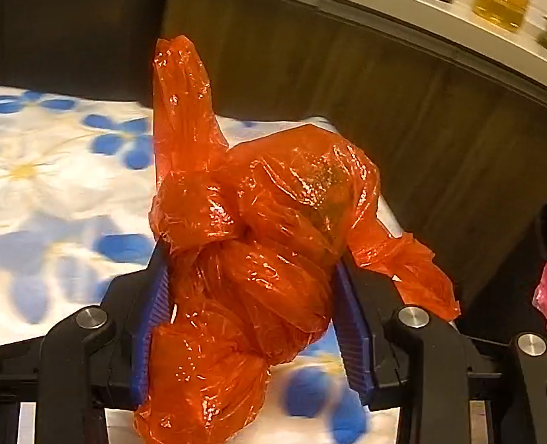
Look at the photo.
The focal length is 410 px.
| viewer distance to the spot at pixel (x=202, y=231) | 3.8 inches |
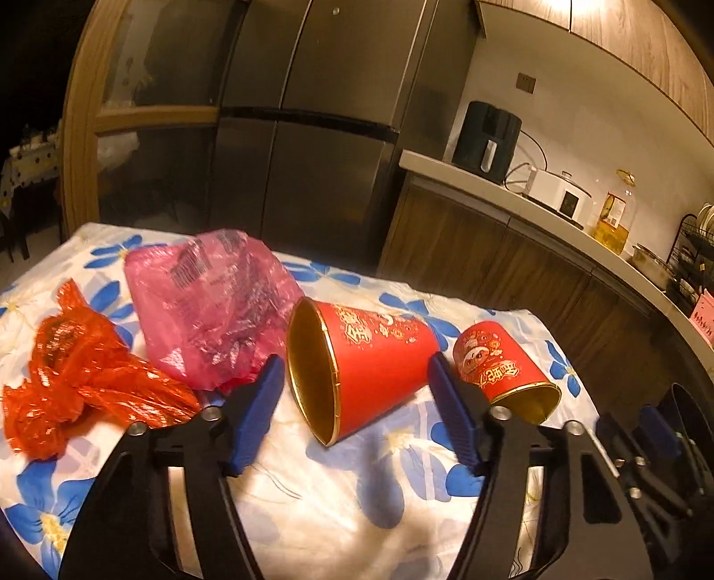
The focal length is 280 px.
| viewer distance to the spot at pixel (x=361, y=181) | 25.9 inches |
